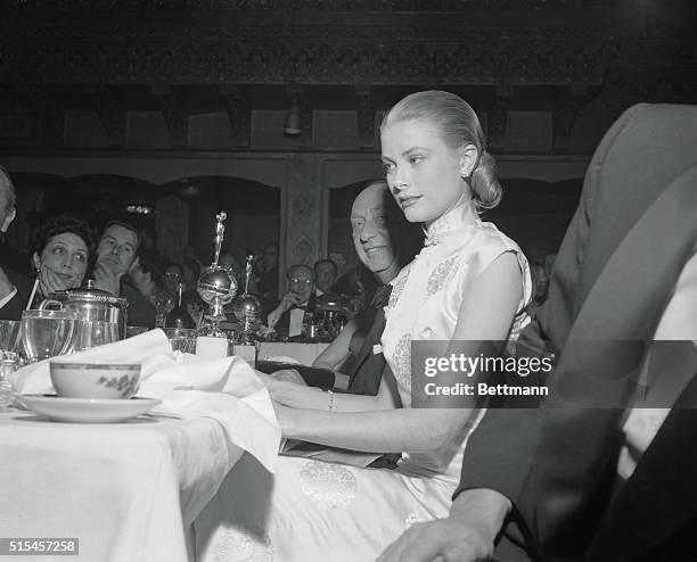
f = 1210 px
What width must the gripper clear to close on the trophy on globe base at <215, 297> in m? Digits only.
0.07
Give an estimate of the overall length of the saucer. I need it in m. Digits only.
0.15
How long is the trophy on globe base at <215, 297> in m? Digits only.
0.29
